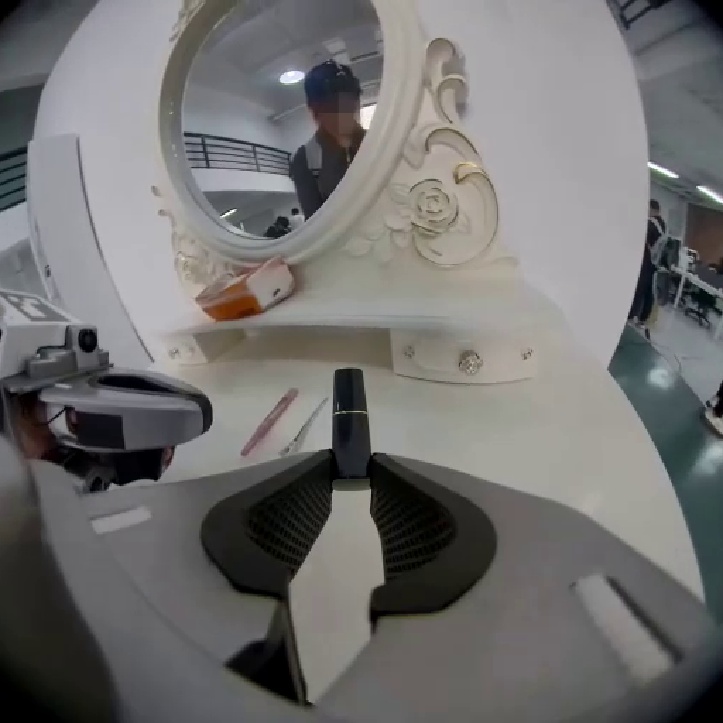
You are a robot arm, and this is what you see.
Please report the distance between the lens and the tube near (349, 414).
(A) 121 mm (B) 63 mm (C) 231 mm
(A)
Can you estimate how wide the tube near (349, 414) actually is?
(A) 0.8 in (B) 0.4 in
(A)
